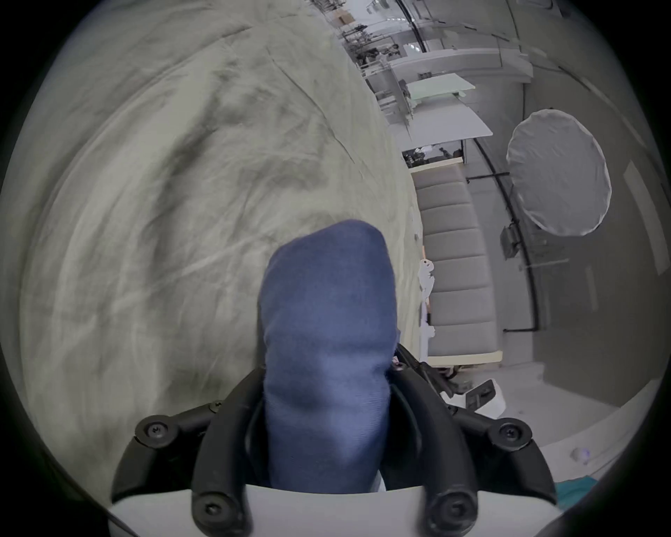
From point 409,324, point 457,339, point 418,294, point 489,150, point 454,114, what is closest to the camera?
point 409,324

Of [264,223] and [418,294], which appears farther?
[418,294]

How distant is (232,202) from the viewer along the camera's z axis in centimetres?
8.2

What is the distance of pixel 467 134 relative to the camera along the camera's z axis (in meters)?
1.914

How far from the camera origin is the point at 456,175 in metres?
0.987

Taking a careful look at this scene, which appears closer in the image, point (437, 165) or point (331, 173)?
point (331, 173)

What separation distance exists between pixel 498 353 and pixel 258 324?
3.366 ft

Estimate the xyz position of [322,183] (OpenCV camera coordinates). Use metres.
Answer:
(-0.011, -0.072, 0.158)

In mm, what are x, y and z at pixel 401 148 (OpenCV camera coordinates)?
(937, -1745, 2428)

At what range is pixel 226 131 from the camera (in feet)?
0.253

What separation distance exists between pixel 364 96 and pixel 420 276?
644mm

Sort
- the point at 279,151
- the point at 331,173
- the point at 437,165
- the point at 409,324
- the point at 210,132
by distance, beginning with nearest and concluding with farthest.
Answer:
the point at 210,132 → the point at 279,151 → the point at 331,173 → the point at 409,324 → the point at 437,165

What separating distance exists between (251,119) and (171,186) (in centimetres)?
7.0

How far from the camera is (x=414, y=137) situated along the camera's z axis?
93.54 inches

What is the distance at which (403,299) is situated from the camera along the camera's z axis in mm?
407

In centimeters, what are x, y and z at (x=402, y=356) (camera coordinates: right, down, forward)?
(6.6, 8.6, 17.8)

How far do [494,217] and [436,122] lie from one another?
5726 millimetres

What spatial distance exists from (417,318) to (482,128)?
305.6cm

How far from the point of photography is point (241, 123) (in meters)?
0.085

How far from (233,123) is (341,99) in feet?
0.843

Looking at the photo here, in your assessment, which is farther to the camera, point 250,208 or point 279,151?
point 279,151

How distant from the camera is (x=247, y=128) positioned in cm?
8.9

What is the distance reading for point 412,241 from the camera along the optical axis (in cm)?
66.7
